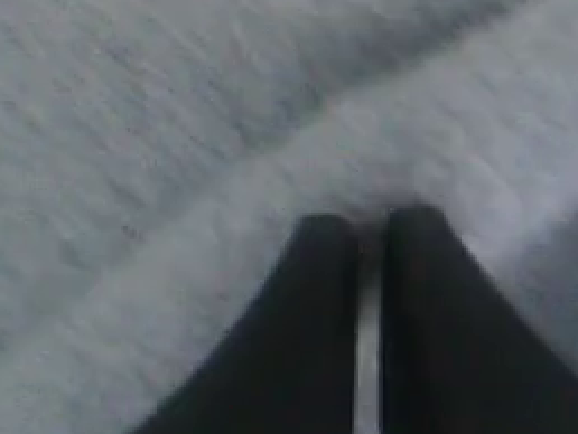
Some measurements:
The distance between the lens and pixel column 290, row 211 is 13.7 cm.
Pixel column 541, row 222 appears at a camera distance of 13.3 cm.
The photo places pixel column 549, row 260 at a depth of 13.8 cm.
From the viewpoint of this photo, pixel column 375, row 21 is 13.2 cm away.
